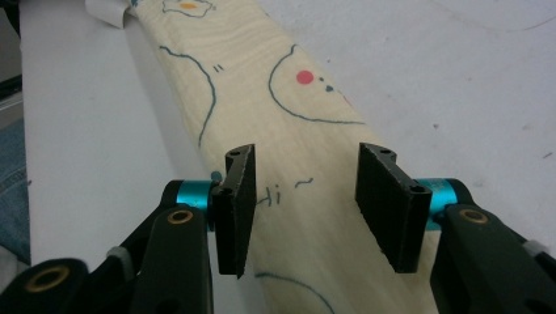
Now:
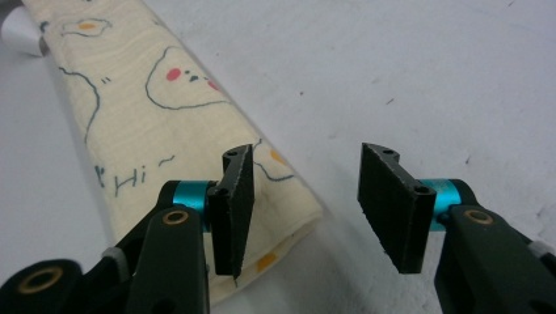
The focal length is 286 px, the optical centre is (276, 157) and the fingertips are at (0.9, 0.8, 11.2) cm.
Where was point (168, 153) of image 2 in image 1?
[305, 175]
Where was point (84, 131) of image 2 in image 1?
[199, 127]
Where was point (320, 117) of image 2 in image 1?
[461, 158]
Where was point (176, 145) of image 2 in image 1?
[315, 168]
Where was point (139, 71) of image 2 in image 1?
[258, 64]
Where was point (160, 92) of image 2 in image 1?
[288, 95]
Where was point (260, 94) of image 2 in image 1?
[385, 118]
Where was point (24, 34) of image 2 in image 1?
[110, 4]
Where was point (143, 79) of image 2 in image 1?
[264, 74]
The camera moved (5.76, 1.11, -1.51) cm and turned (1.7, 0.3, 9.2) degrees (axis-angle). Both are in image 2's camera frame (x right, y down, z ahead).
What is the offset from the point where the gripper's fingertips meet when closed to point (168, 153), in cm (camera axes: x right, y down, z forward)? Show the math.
Match in image 1: (305, 175)
Lens distortion: small
Corrected for the turn = (305, 175) rotated by (-1.7, -0.3, -9.2) degrees = (307, 179)
Shift in x = 307 − 168 = 139 px
Pixels from centre = 307 − 276 = 31 px
Depth = (focal length × move right − pixels from centre × move ahead) / shift = (286 × 5.76 − 31 × (-1.51)) / 139 = (1647.36 − (-46.81)) / 139 = 1694.17 / 139 = 12.2 cm
Right of the camera = (x − centre x) × depth / focal length = (168 − 276) × 12.2 / 286 = -4.6 cm
Down from the camera = (y − centre y) × depth / focal length = (153 − 157) × 12.2 / 286 = -0.2 cm
Offset = (right, down, depth) − fingertips = (-4.6, -0.2, 12.2) − (0.9, 0.8, 11.2) = (-5.5, -1.0, 1.0) cm
Is that point where the fingertips would close? no
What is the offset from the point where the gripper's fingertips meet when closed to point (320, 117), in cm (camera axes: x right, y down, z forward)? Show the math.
Match in image 1: (461, 158)
Lens distortion: small
Corrected for the turn = (461, 158) rotated by (-1.7, -0.3, -9.2) degrees = (457, 137)
Shift in x = 457 − 320 = 137 px
Pixels from centre = 457 − 276 = 181 px
Depth = (focal length × move right − pixels from centre × move ahead) / shift = (286 × 5.76 − 181 × (-1.51)) / 137 = (1647.36 − (-273.31)) / 137 = 1920.67 / 137 = 14.0 cm
Right of the camera = (x − centre x) × depth / focal length = (320 − 276) × 14.0 / 286 = 2.2 cm
Down from the camera = (y − centre y) × depth / focal length = (117 − 157) × 14.0 / 286 = -2.0 cm
Offset = (right, down, depth) − fingertips = (2.2, -2.0, 14.0) − (0.9, 0.8, 11.2) = (1.3, -2.8, 2.8) cm
Is that point where the fingertips would close? no
